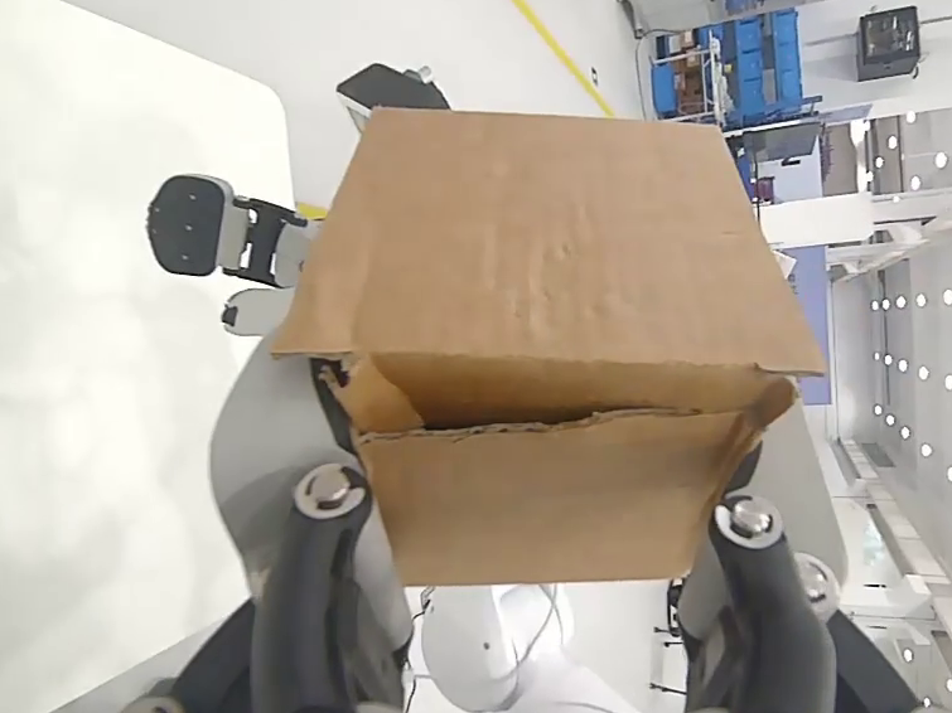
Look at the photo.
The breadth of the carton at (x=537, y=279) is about 0.087 m.
